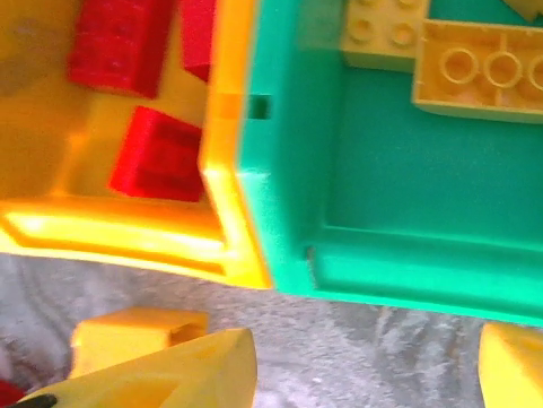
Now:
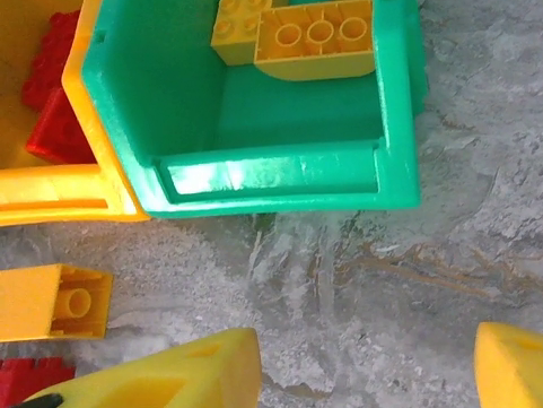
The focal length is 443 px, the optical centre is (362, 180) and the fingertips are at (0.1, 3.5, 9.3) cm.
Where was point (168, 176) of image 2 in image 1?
[321, 265]
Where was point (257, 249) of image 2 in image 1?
[387, 314]
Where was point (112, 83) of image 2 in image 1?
[278, 179]
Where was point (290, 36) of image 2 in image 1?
[461, 69]
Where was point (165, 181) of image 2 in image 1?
[315, 271]
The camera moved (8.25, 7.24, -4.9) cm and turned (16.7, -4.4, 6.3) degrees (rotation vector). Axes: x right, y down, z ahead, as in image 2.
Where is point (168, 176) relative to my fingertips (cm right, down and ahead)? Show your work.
Match in image 1: (321, 265)
Lens distortion: small
With the camera's turn undone = (321, 265) rotated by (-16.7, 4.4, -6.3) degrees = (371, 413)
Shift in y = 413 − 176 = 237 px
Pixels from centre = 413 − 180 = 233 px
Depth = (focal length × move down − pixels from centre × move ahead) / shift = (443 × 7.24 − 233 × (-4.9)) / 237 = (3207.32 − (-1141.7)) / 237 = 4349.02 / 237 = 18.4 cm
Right of the camera = (x − centre x) × depth / focal length = (168 − 362) × 18.4 / 443 = -8.1 cm
Down from the camera = (y − centre y) × depth / focal length = (176 − 180) × 18.4 / 443 = -0.2 cm
Offset = (right, down, depth) − fingertips = (-8.1, -0.2, 18.4) − (0.1, 3.5, 9.3) = (-8.2, -3.7, 9.1) cm
Would the fingertips close on that exact spot? no
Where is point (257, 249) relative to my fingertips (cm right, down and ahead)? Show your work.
Match in image 1: (387, 314)
Lens distortion: small
With the camera's turn undone = (387, 314) rotated by (-16.7, 4.4, -6.3) degrees = (453, 469)
Shift in y = 469 − 249 = 220 px
Pixels from centre = 469 − 180 = 289 px
Depth = (focal length × move down − pixels from centre × move ahead) / shift = (443 × 7.24 − 289 × (-4.9)) / 220 = (3207.32 − (-1416.1)) / 220 = 4623.42 / 220 = 21.0 cm
Right of the camera = (x − centre x) × depth / focal length = (257 − 362) × 21.0 / 443 = -5.0 cm
Down from the camera = (y − centre y) × depth / focal length = (249 − 180) × 21.0 / 443 = 3.3 cm
Offset = (right, down, depth) − fingertips = (-5.0, 3.3, 21.0) − (0.1, 3.5, 9.3) = (-5.1, -0.2, 11.7) cm
Would the fingertips close on that exact spot? no
